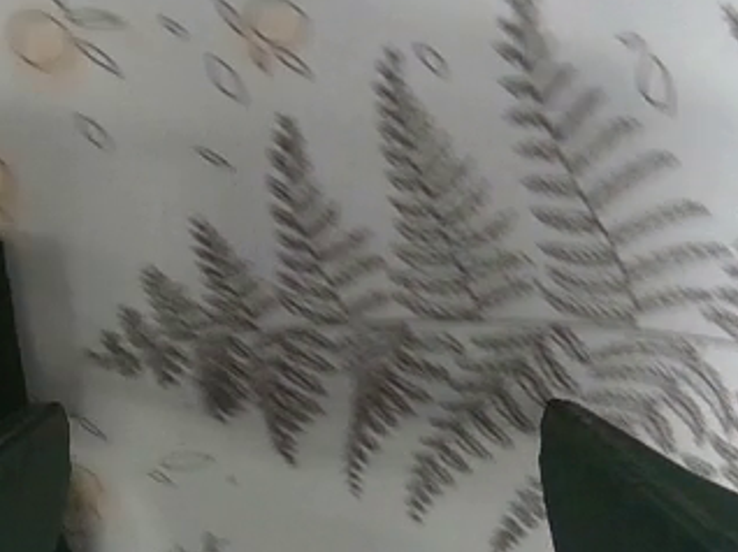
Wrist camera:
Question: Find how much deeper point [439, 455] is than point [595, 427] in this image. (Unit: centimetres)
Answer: 2.8 centimeters.

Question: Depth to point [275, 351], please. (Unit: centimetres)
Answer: 15.0 centimeters.

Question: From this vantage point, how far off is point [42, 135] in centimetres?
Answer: 13.4 centimeters.

